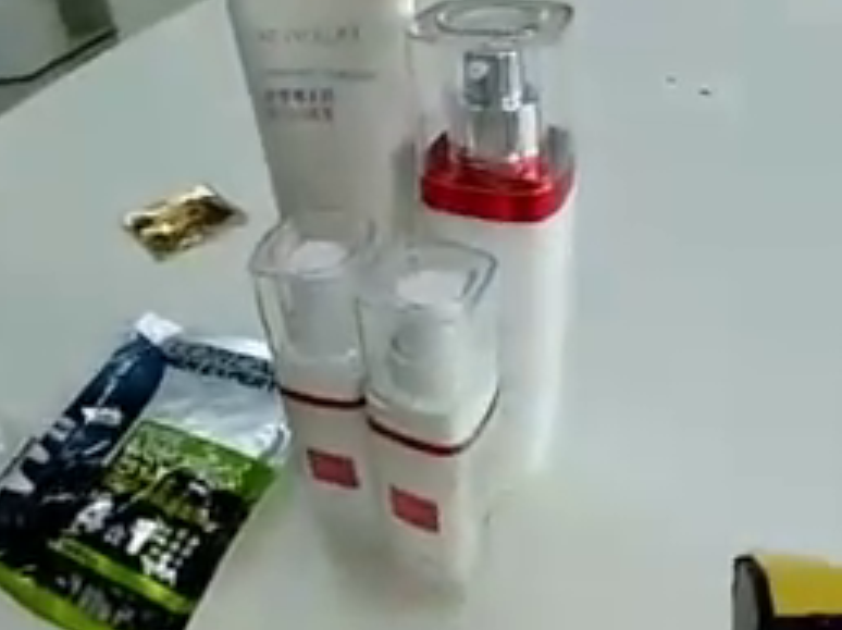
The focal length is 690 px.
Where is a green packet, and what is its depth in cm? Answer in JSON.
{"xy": [122, 504], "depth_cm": 24.6}
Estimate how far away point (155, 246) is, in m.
0.409
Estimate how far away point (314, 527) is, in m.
0.233
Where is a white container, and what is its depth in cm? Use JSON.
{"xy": [429, 318], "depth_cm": 14.5}
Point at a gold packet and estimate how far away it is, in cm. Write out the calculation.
Pixel: (197, 217)
Opposite edges: (137, 239), (228, 203)
Size in pixels = √((228 − 137)² + (239 − 203)²) = 98 px
Actual size ≈ 6.3 cm
Depth = focal length × actual size / size in pixels = 690 × 6.3 / 98 = 44.4 cm
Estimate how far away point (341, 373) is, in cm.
16.9
